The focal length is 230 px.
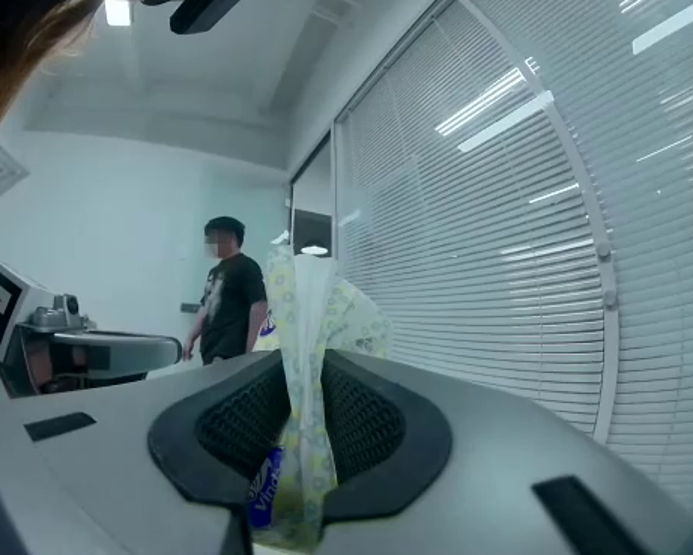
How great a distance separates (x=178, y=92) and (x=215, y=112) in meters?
0.534

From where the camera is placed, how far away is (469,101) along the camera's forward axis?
0.623 meters

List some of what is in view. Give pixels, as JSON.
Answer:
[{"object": "packet", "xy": [305, 369]}]

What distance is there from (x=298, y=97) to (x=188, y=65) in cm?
132.6

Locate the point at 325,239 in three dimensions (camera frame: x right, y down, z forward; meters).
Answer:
(-0.234, -0.423, 2.550)

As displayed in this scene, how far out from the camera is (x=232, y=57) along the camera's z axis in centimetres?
146.9

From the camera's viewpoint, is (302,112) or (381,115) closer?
(381,115)

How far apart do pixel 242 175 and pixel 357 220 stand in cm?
142.7

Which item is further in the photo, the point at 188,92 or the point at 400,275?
the point at 188,92

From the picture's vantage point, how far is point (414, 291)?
0.861m

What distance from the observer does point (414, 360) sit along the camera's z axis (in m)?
0.832

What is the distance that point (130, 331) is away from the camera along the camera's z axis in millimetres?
1352

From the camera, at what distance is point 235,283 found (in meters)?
1.287

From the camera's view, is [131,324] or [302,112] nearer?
[131,324]

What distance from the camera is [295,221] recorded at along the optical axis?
2.213 metres

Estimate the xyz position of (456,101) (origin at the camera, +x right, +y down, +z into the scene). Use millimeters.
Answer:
(435, -620, 667)

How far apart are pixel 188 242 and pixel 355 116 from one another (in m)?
1.654

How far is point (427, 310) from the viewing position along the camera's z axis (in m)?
0.803
